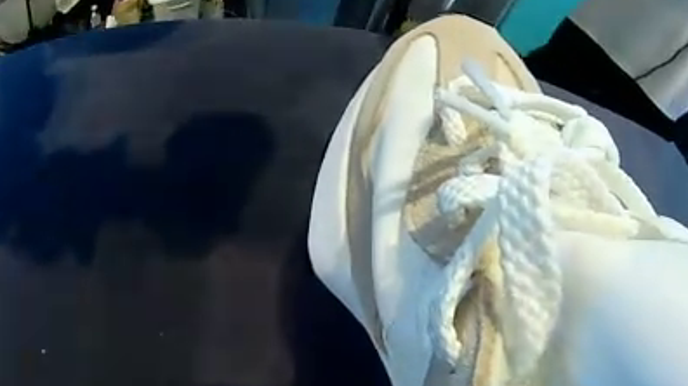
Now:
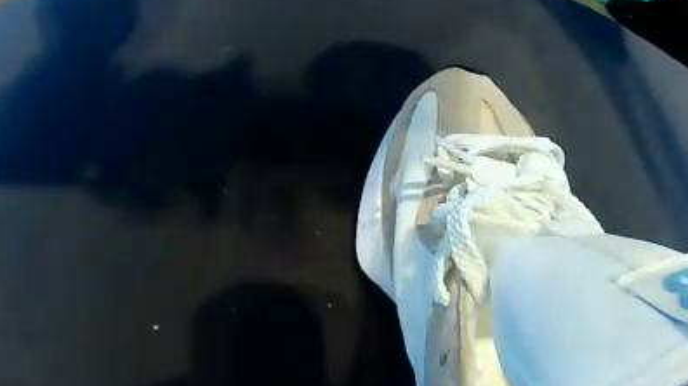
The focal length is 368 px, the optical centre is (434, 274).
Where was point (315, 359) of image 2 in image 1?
[150, 379]
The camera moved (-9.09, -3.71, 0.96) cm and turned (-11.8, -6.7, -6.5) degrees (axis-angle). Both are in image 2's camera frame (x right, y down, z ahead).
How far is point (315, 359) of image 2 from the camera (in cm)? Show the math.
In image 1: (150, 379)
Lens distortion: too large to triangulate
Depth by eye ≈ 18.2 cm
